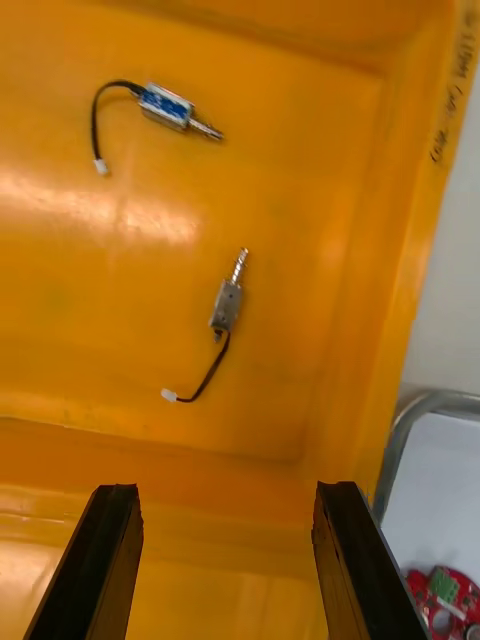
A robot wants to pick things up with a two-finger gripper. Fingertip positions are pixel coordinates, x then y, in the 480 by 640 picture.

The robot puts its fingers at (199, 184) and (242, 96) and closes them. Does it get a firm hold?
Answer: No

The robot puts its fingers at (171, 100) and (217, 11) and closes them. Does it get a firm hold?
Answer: No

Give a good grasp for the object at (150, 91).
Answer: [[156, 141], [181, 84]]

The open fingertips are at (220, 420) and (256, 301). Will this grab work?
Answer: No

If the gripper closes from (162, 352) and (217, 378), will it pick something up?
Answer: No

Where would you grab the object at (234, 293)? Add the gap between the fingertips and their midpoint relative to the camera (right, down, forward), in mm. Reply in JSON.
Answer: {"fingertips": [[202, 286], [255, 303]], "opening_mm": 37, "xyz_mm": [-1, -10, 255]}

